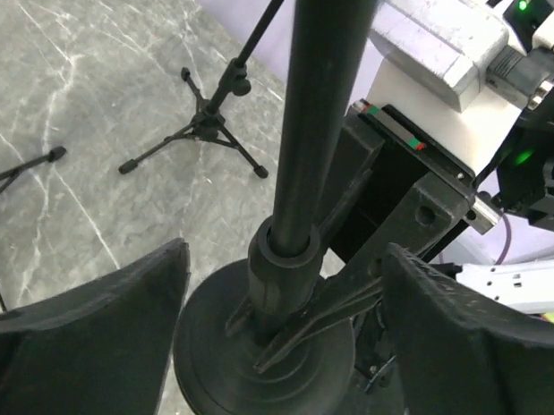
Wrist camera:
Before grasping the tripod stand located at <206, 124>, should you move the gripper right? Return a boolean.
false
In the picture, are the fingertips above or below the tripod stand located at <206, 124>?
below
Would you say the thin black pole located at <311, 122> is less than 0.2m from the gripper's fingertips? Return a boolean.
true
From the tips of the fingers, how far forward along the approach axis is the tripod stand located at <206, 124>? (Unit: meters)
0.301m
